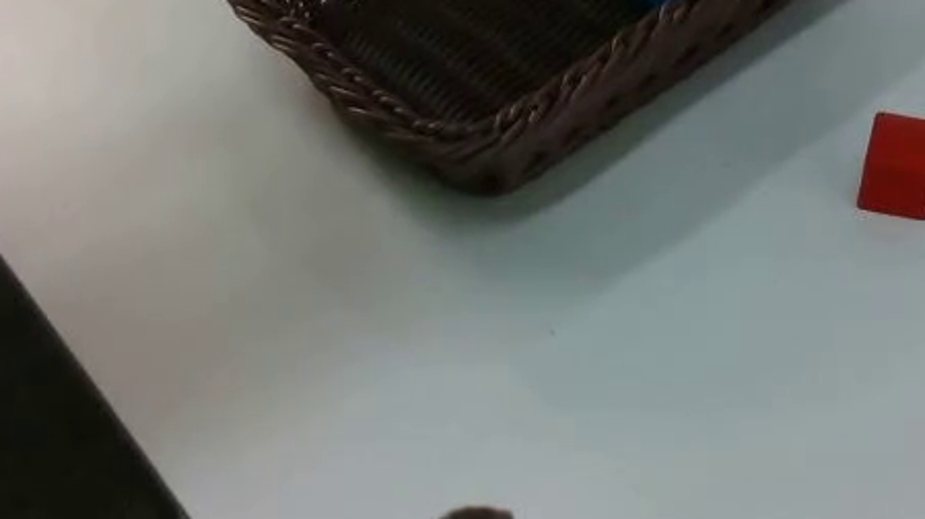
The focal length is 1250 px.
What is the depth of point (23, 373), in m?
1.492
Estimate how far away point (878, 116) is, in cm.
51.2
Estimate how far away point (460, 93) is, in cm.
56.8
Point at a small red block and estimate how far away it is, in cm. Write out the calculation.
Position in the image: (903, 159)
Edges: (894, 213), (911, 118)
Size in pixels = √((911 - 894)² + (213 - 118)²) = 97 px
Actual size ≈ 3.9 cm
Distance = focal length × actual size / size in pixels = 1250 × 3.9 / 97 = 50.3 cm
